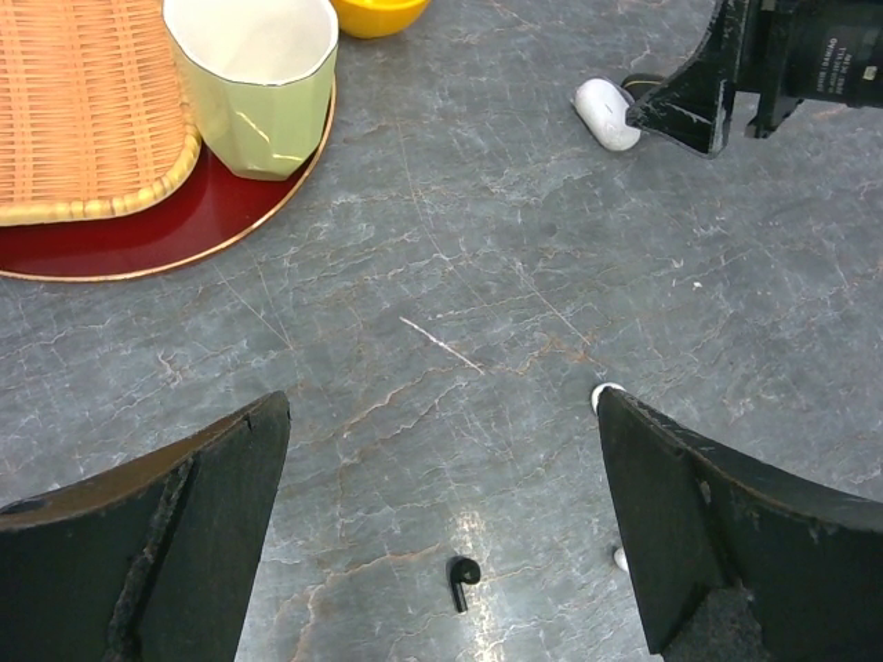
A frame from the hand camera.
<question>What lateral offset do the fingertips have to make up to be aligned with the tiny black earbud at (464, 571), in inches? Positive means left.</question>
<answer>-0.4</answer>
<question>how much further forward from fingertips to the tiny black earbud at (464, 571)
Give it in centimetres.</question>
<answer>1.6</answer>
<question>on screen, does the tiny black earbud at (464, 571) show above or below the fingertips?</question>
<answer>below</answer>
